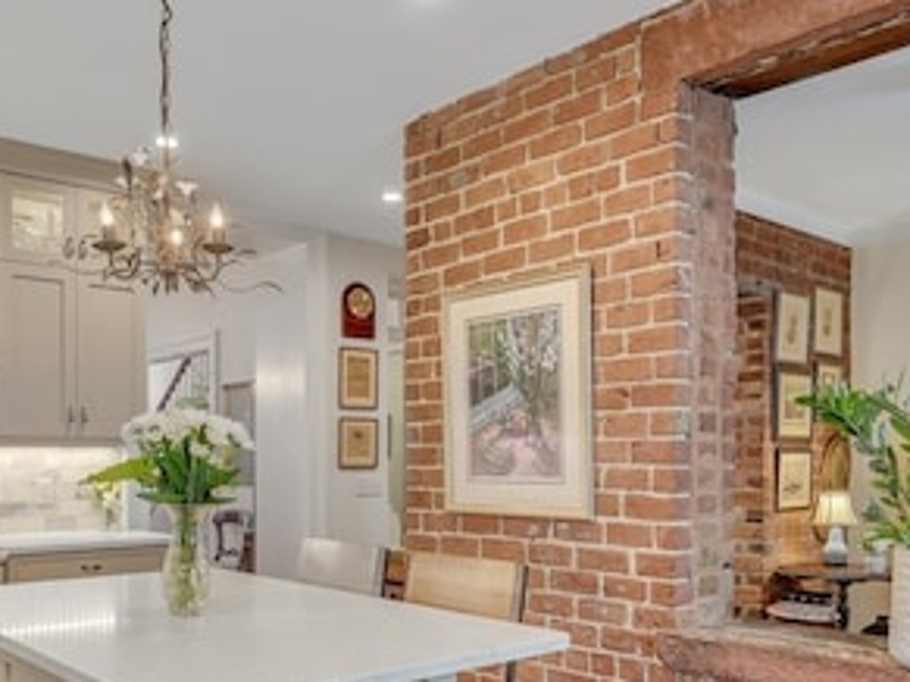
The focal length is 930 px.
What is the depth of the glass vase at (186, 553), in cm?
211.7
